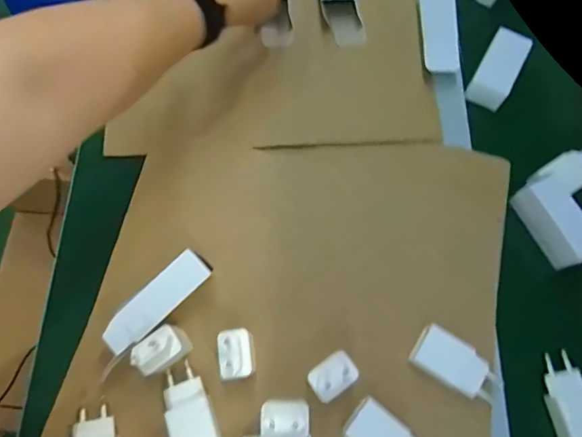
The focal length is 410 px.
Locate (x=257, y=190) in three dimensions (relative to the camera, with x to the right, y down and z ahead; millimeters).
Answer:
(-39, -33, 484)

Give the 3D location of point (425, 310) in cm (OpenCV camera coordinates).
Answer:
(14.9, 10.2, 45.7)

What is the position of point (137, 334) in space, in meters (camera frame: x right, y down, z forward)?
(-0.136, 0.103, 0.366)

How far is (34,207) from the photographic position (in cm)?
91.6

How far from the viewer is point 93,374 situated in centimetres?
38.9

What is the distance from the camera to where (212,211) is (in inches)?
18.63

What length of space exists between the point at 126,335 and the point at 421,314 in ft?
1.00

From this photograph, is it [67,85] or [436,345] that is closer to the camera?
[67,85]

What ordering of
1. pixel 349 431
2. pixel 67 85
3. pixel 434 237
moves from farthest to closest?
pixel 434 237 > pixel 349 431 > pixel 67 85

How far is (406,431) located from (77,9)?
1.337 feet

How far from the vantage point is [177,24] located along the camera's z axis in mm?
321

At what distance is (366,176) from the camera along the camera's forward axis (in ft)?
1.62

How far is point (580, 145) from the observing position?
477 mm

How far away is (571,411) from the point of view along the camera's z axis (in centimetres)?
37.8

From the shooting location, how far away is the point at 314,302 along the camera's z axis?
483 millimetres

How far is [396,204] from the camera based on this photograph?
494mm

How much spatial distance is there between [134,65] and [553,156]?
0.45 meters

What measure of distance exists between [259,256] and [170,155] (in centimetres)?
15.4

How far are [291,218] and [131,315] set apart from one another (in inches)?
8.24

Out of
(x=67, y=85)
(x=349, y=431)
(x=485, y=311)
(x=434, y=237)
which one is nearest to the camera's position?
(x=67, y=85)

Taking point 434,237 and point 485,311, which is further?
point 434,237

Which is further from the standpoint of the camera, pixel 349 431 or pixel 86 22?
pixel 349 431

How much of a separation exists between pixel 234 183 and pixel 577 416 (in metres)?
0.41
